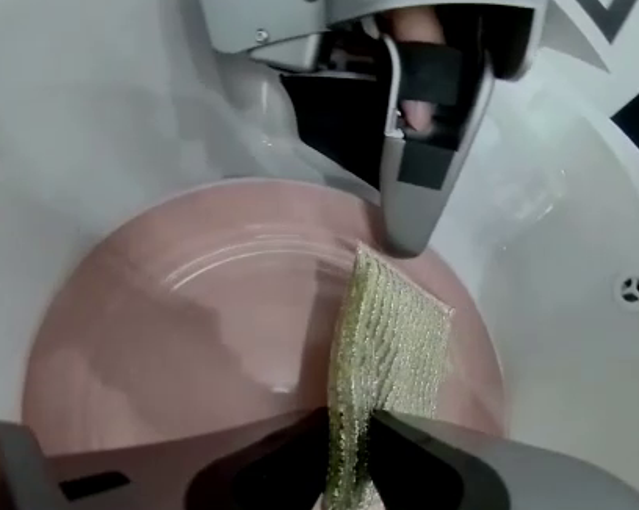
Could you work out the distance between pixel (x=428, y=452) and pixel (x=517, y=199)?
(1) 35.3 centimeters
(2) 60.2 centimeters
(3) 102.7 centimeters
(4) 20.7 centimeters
4
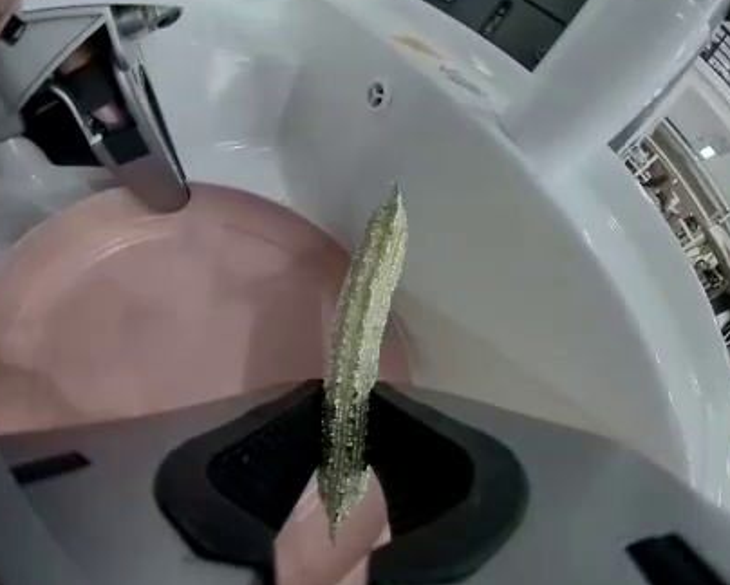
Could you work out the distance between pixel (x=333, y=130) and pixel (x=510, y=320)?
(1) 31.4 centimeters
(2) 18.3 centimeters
2
